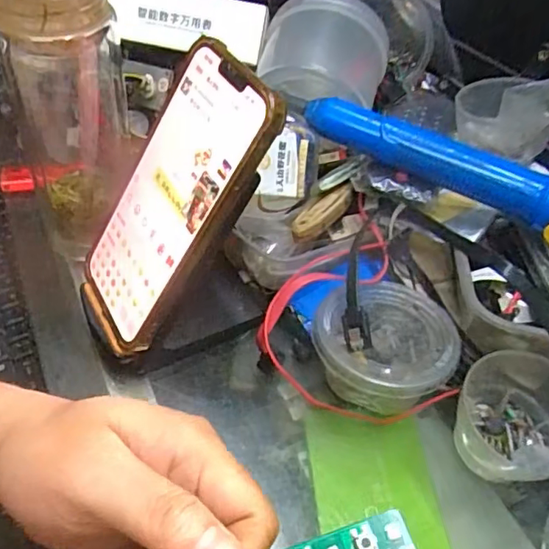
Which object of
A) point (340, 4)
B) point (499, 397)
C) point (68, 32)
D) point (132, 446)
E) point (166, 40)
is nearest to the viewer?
point (132, 446)

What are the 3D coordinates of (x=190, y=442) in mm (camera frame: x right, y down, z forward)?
(-33, 65, 217)

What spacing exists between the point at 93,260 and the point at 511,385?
0.844ft

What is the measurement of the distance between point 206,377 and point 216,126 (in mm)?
151

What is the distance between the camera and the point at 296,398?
14.46 inches

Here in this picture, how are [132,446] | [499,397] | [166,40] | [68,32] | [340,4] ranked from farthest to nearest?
1. [166,40]
2. [340,4]
3. [499,397]
4. [68,32]
5. [132,446]

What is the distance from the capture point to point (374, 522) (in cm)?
19.8

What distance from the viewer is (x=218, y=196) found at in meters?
0.271

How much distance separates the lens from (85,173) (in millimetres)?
397

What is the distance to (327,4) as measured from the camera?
0.358 m

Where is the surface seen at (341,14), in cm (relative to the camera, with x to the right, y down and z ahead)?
(4.1, -16.2, 35.4)

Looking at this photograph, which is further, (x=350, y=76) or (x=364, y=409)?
(x=350, y=76)

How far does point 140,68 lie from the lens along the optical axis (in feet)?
1.365

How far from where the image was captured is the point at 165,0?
0.390 meters

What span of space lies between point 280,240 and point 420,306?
0.094m

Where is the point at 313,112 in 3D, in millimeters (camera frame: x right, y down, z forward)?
(24, -103, 360)

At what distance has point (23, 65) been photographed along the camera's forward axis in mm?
299

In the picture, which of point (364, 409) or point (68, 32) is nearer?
point (68, 32)

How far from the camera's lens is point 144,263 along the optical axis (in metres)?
0.311

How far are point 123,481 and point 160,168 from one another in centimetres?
17.0

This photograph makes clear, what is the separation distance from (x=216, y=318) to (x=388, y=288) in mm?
106

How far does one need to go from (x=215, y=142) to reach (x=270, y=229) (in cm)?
8.6

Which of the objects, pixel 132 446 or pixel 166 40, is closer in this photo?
pixel 132 446
